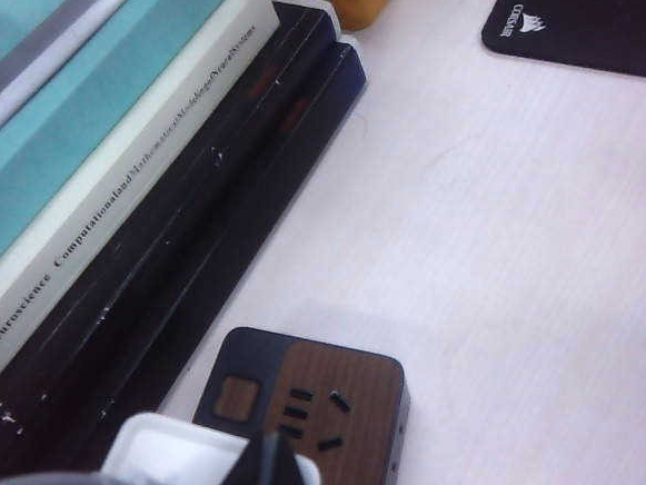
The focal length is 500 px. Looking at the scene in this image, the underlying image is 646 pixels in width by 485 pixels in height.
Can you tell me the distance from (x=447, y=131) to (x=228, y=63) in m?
0.103

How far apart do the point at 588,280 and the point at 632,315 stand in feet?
0.060

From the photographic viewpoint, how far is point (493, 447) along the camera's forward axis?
17.1cm

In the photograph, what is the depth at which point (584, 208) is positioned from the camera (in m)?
0.206

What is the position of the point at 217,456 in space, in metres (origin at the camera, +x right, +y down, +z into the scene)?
(-0.021, 0.042, 0.099)

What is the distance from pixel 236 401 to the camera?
16.3cm

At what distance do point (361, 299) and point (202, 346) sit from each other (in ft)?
0.223

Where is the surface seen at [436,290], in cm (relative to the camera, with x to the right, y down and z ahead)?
(4.5, 1.9, 20.0)

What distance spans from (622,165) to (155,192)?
19.1 centimetres

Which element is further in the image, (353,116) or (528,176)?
(353,116)

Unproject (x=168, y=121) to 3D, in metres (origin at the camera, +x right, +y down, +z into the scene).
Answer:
(-0.061, -0.047, 0.199)

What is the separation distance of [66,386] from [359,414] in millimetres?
102

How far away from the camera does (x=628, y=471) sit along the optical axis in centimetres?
16.2

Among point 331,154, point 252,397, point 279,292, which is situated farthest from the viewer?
point 331,154

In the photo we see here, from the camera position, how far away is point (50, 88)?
6.84 inches

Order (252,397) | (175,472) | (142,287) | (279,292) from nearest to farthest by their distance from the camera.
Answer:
1. (175,472)
2. (252,397)
3. (142,287)
4. (279,292)

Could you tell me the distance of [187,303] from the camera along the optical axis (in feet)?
0.664

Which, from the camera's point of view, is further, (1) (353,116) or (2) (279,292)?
(1) (353,116)

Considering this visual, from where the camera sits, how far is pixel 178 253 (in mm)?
198

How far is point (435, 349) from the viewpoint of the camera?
7.47 inches

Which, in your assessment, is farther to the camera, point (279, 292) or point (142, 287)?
point (279, 292)

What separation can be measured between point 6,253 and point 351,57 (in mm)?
172

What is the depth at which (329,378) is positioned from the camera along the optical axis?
16.1 centimetres
